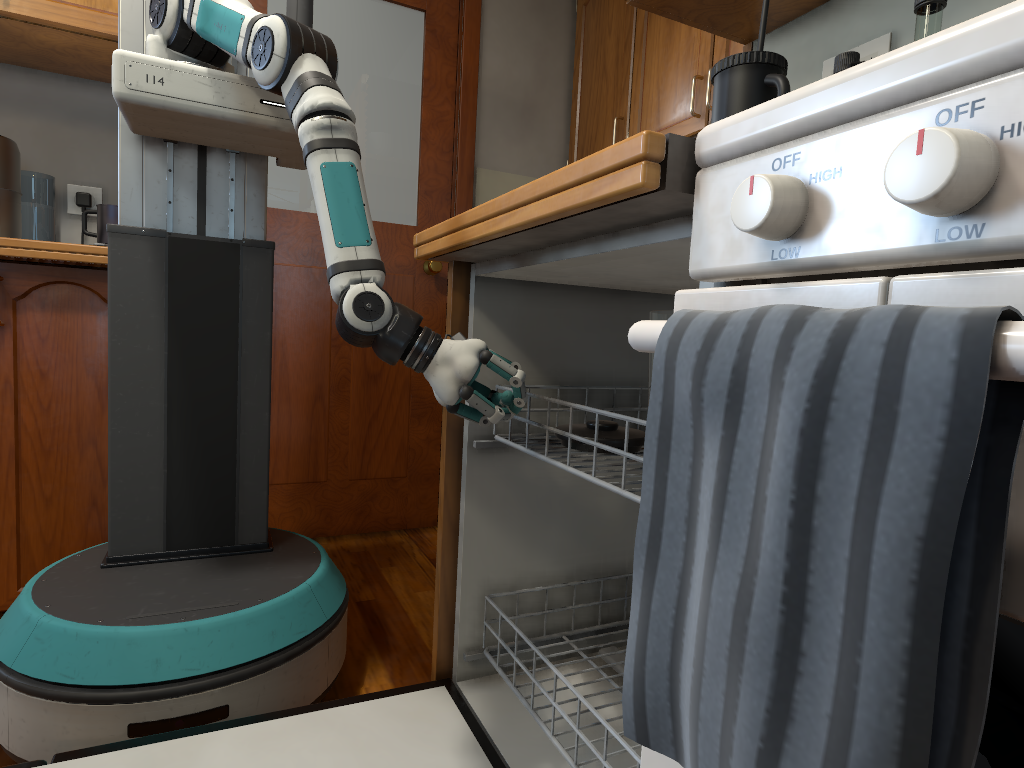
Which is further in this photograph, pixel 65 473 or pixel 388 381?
pixel 388 381

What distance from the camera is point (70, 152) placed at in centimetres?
170.1

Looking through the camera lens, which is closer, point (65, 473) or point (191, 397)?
point (191, 397)

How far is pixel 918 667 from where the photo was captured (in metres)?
0.23

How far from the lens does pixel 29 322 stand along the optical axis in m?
1.43

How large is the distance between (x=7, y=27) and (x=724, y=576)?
6.379ft

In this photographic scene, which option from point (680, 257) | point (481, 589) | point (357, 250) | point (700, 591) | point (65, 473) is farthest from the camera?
point (65, 473)

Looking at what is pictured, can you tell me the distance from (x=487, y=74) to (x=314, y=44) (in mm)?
1525

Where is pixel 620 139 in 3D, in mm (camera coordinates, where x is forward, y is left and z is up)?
(2048, -371, 835)

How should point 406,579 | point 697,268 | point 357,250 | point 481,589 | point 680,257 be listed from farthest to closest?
point 406,579
point 481,589
point 357,250
point 680,257
point 697,268

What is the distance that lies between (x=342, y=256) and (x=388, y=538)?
1.58 meters

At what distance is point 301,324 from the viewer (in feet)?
6.59

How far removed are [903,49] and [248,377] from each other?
3.973 ft

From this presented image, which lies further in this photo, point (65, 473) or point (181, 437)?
point (65, 473)

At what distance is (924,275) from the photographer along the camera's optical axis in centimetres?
29.4

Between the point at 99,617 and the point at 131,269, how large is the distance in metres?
0.62

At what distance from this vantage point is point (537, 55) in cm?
227.9

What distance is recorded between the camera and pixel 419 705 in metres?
0.96

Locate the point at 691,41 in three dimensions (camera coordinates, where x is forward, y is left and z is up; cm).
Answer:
(174.0, -52.1, 99.4)

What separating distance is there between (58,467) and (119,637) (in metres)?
0.76

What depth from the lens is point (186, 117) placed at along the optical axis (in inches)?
39.66

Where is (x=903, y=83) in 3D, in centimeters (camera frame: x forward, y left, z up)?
(31.0, -20.3, 15.6)

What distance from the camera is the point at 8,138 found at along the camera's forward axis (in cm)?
148.6
